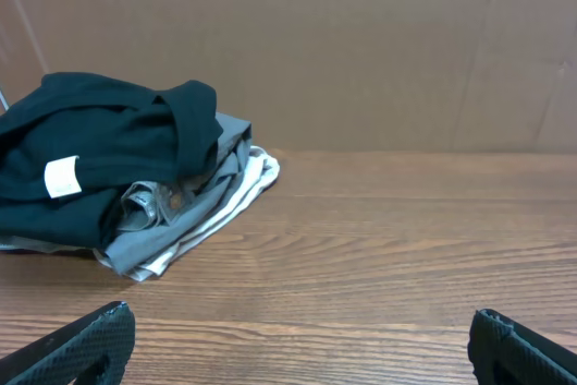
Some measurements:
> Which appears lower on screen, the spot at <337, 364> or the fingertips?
the spot at <337, 364>
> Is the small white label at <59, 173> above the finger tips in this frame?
yes
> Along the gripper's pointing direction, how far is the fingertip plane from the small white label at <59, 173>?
about 211 millimeters
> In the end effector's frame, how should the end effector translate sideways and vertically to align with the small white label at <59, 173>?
left 212 millimeters; down 43 millimeters
